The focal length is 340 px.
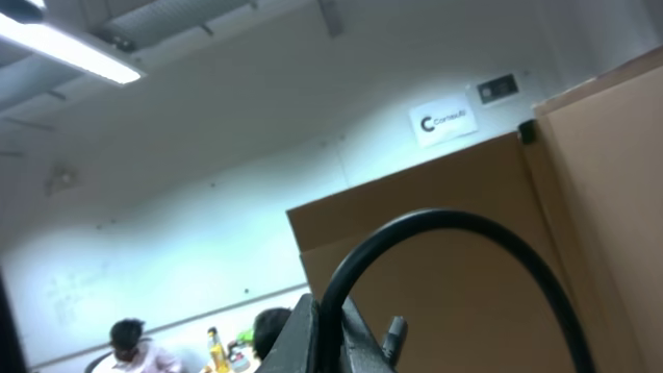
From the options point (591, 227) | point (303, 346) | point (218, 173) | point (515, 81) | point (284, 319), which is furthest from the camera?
point (218, 173)

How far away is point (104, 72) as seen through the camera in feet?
7.16

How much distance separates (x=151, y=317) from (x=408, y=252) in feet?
7.36

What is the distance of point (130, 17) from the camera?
1962 millimetres

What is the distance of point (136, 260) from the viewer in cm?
245.0

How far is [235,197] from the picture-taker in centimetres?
236.5

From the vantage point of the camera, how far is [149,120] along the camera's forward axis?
8.076 ft

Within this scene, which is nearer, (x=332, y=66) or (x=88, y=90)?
(x=332, y=66)

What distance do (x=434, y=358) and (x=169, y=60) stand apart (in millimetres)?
2536

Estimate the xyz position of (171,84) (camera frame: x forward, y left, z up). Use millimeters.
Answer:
(2442, 1171, 742)

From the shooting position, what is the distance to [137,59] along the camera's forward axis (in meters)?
2.43

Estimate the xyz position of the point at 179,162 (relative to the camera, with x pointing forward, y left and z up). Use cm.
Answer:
(242.6, 110.0, 17.7)

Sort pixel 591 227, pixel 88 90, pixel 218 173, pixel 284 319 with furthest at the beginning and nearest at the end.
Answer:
pixel 88 90 → pixel 218 173 → pixel 284 319 → pixel 591 227

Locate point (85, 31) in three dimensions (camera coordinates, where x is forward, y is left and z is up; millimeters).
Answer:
(1912, 1417, 892)

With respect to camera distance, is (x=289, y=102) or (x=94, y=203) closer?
(x=289, y=102)

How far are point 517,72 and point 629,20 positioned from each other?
53.1 cm

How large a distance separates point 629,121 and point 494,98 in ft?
5.20

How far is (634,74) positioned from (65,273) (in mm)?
3300

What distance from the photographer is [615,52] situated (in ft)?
5.89

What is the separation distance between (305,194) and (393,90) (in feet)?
2.95

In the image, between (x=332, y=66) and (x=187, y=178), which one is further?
(x=187, y=178)

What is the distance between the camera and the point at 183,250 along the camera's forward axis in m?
2.40

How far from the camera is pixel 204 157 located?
7.878 ft
